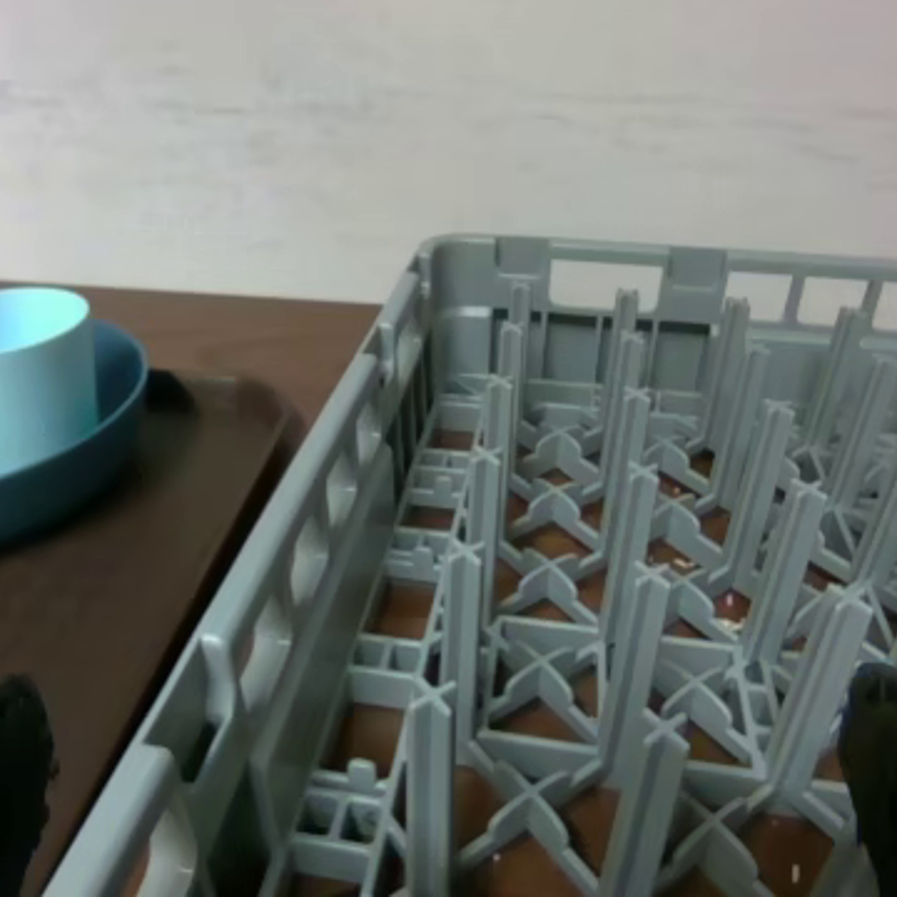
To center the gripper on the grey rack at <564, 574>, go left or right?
Right.

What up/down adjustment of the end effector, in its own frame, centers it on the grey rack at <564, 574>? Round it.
Down by 12 centimeters.

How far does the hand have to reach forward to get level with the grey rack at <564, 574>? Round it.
Approx. 21 centimeters.

